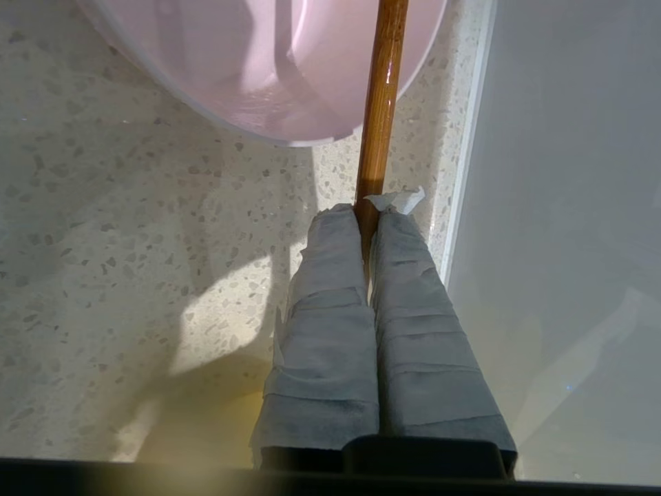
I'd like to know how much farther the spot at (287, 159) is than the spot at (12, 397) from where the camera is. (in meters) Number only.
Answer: 0.047
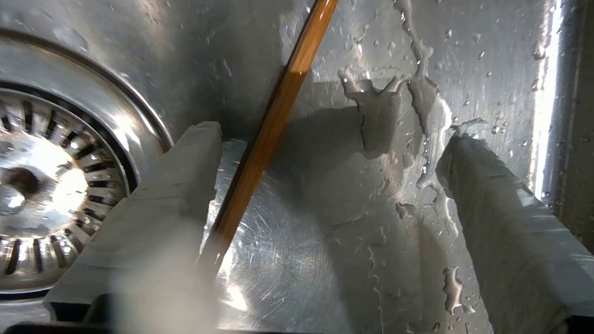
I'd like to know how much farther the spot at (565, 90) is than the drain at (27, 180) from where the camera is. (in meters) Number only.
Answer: 0.029
